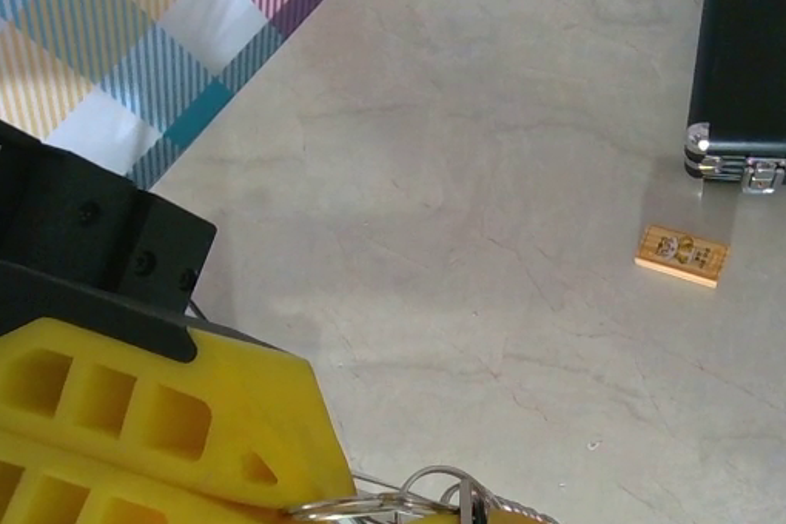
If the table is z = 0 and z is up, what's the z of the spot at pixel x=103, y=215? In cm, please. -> Approx. 34.9 cm.
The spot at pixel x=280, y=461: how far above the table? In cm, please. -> Approx. 35.7 cm.
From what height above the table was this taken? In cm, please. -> Approx. 44.5 cm.
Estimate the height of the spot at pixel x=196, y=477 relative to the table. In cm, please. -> Approx. 36.2 cm.
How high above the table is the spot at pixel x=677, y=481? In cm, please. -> Approx. 0.0 cm.
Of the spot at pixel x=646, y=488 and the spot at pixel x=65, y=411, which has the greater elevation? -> The spot at pixel x=65, y=411.
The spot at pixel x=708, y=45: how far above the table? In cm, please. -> Approx. 6.3 cm.
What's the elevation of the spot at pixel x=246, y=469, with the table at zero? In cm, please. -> Approx. 35.9 cm.
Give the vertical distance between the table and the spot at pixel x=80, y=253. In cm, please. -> Approx. 35.1 cm.
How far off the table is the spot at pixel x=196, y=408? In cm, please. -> Approx. 36.1 cm.
